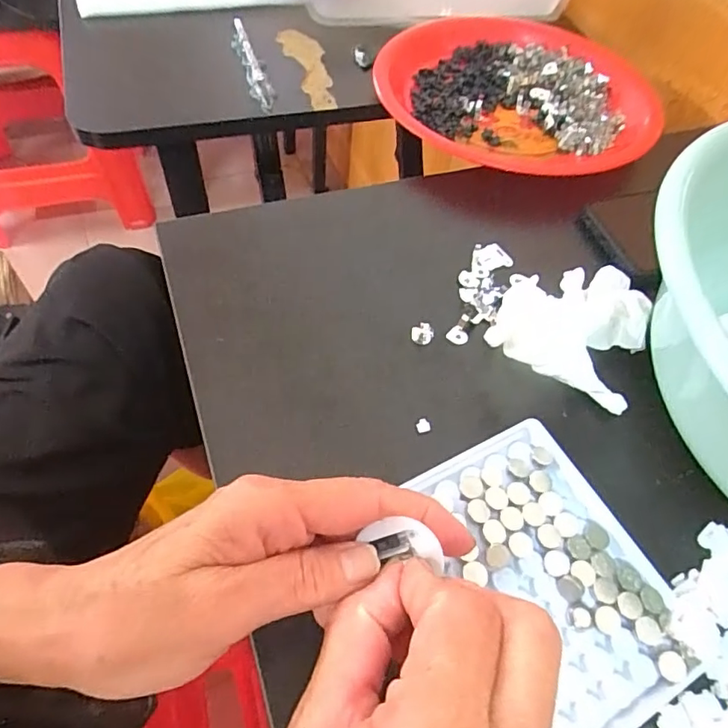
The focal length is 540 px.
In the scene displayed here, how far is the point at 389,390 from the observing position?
0.30 meters

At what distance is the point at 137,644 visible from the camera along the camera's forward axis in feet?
0.52

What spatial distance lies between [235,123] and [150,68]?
0.17 meters

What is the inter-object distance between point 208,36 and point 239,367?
377mm

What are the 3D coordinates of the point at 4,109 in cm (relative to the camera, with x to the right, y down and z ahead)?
(-86.3, -61.0, 129.4)

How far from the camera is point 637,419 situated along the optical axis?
0.30 m

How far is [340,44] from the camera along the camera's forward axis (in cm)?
50.0

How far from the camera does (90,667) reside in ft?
0.53

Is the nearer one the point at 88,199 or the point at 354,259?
the point at 354,259

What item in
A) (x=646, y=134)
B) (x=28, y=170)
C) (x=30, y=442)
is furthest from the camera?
(x=28, y=170)

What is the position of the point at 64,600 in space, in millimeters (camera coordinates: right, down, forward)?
(-96, 76, 173)

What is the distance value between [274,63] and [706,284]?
0.40 meters

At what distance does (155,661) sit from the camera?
0.16 metres

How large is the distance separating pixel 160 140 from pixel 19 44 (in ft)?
2.45

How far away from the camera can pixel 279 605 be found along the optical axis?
0.17m

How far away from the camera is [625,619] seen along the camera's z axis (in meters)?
0.24

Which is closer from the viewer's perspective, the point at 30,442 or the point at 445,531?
the point at 445,531

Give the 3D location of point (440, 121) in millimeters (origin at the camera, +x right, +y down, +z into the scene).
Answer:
(62, -196, 438)

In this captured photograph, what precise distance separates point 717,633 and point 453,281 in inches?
8.97

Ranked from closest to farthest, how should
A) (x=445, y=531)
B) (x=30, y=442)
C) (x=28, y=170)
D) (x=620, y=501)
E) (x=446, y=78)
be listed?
(x=445, y=531) → (x=620, y=501) → (x=30, y=442) → (x=446, y=78) → (x=28, y=170)

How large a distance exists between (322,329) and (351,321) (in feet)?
0.06

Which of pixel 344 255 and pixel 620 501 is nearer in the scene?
pixel 620 501

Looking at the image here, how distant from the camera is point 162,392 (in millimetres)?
323
